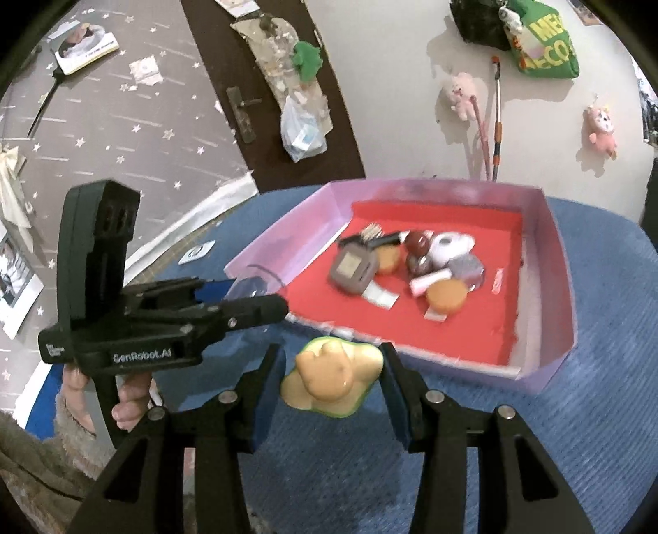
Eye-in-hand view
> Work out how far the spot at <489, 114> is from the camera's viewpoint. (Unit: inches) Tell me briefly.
Relative to the camera, the spot at <489, 114> sits at a depth of 31.9in.
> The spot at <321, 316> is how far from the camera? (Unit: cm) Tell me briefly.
The depth of the spot at <321, 316> is 26.0cm.
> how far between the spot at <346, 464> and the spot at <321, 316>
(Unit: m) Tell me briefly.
Measured in 3D, the distance from the spot at <346, 464> to the spot at <321, 316> is 0.150m.
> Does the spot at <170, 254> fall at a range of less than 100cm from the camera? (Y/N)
Y
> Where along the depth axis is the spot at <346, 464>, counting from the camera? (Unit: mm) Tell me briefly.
The spot at <346, 464> sits 145mm from the camera.
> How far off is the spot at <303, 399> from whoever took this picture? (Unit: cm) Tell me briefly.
From the lens, the spot at <303, 399> is about 10.0cm away.
